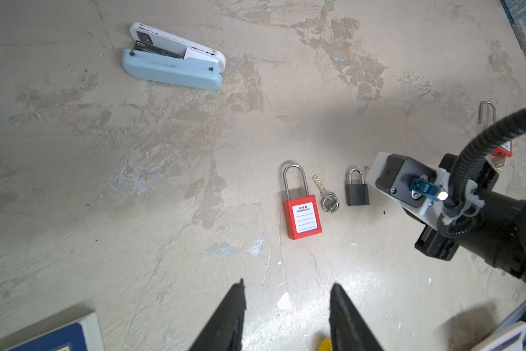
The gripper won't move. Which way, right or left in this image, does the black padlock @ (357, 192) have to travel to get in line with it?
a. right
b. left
b. left
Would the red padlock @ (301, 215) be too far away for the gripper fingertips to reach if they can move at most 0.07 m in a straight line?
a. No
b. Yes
b. Yes
